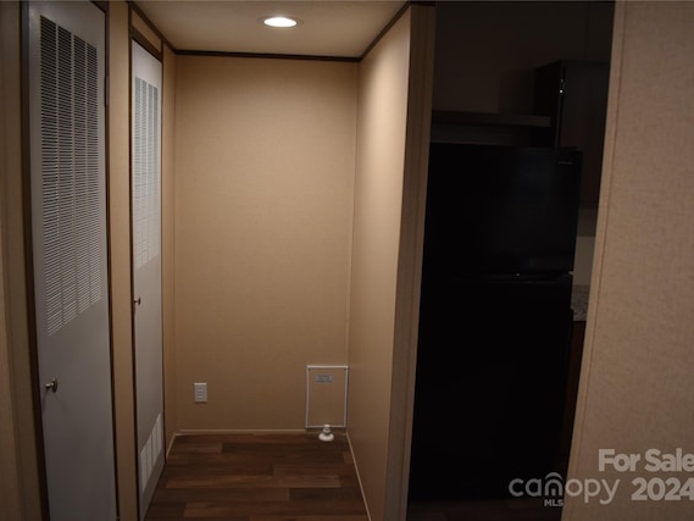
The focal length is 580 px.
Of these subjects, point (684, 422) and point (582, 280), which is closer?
point (684, 422)

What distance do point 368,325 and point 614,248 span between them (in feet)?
6.64

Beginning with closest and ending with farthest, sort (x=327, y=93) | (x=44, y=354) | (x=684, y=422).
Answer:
1. (x=684, y=422)
2. (x=44, y=354)
3. (x=327, y=93)

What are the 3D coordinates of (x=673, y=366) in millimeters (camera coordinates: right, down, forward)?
(504, 164, 908)

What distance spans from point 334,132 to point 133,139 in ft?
4.39

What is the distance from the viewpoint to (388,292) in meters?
2.47

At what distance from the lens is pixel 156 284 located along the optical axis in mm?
2915

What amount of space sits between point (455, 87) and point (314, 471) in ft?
7.72

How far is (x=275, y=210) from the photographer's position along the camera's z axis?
136 inches

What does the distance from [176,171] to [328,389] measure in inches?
64.1

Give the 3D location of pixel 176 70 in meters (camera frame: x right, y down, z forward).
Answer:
(-0.96, -1.07, 3.25)

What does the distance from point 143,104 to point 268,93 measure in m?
0.98

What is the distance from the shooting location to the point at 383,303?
2.58 metres

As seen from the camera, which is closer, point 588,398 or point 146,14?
point 588,398

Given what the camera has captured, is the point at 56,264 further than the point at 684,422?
Yes

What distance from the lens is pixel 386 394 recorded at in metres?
2.52

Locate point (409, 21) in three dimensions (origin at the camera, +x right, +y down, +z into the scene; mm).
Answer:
(226, -871, 2119)

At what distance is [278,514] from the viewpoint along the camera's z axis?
9.40 feet

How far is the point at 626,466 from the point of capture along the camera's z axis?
984mm

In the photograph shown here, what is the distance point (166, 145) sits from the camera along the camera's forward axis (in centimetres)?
306

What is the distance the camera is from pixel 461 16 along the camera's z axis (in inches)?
131

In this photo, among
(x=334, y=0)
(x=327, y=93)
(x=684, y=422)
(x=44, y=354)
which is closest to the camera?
(x=684, y=422)

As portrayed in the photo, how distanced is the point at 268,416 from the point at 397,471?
1396 mm
